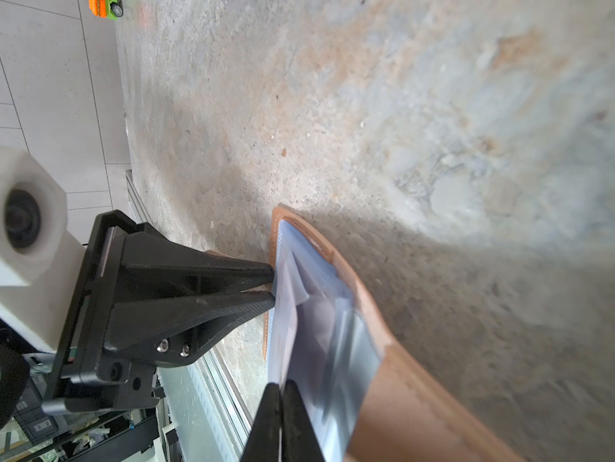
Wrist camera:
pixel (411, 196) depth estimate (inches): 4
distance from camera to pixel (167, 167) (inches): 12
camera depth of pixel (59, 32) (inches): 17
